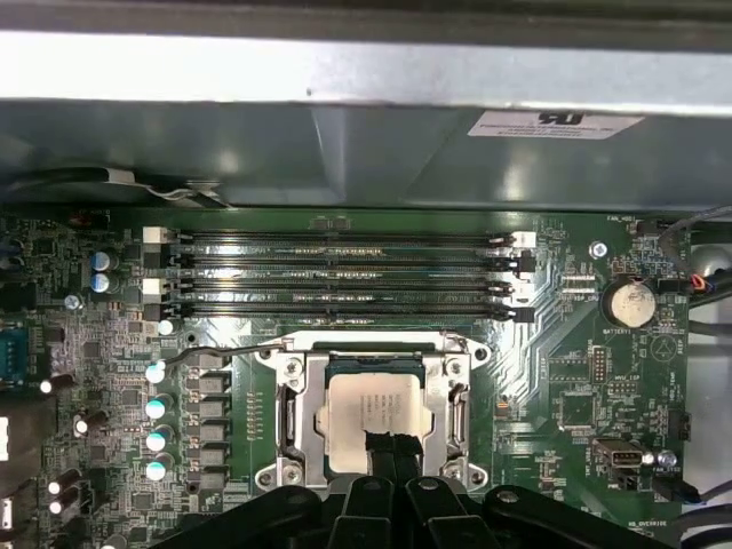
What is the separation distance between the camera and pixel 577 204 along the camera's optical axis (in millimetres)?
189

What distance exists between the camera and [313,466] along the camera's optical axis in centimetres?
19.4

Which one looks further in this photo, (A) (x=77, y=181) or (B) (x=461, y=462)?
(B) (x=461, y=462)

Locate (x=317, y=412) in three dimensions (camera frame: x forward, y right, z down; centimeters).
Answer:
(19.4, -2.0, 5.6)

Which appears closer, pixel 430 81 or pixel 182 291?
pixel 430 81

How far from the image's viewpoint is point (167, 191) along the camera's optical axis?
17.2cm

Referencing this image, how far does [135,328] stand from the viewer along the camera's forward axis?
195mm

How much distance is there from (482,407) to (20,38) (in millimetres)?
198

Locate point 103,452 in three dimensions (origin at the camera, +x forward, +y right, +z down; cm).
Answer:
(19.7, -11.5, 7.5)

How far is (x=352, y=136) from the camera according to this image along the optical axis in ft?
0.339

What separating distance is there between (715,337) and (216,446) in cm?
24.4

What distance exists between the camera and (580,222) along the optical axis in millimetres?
202

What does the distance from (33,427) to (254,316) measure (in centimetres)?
9.9

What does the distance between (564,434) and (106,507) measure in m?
0.208

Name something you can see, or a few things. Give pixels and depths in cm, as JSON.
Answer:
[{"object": "cpu", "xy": [375, 404], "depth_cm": 19.3}, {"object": "case wall", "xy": [343, 149], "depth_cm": 11.5}]

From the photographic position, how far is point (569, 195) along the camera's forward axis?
168 mm

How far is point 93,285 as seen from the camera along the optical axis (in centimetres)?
18.8

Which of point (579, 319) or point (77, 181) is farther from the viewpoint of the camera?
point (579, 319)
